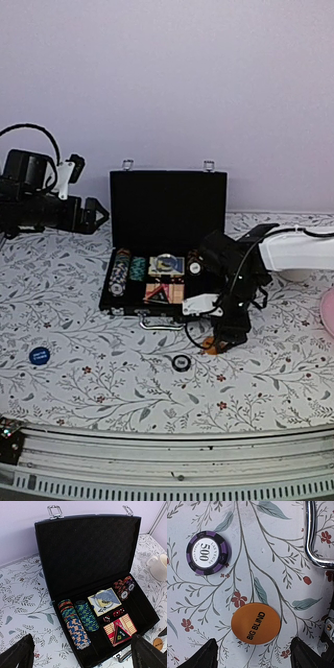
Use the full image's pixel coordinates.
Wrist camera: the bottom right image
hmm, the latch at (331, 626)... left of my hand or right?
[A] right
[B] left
A
